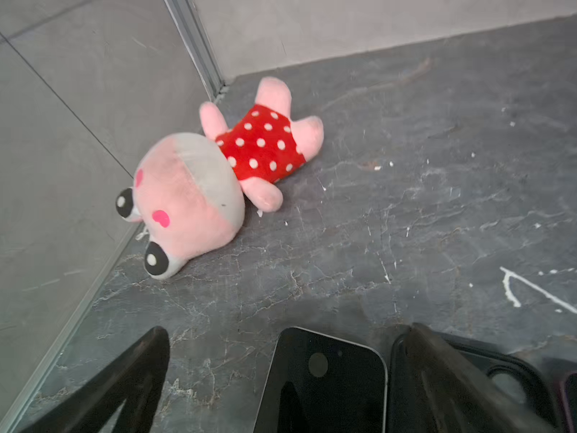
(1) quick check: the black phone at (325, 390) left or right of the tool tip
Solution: right
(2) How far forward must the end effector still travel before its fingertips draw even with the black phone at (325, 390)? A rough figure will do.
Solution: 0.02 meters
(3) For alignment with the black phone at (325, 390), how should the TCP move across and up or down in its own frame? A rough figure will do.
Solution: 0.02 meters right, 0.07 meters down
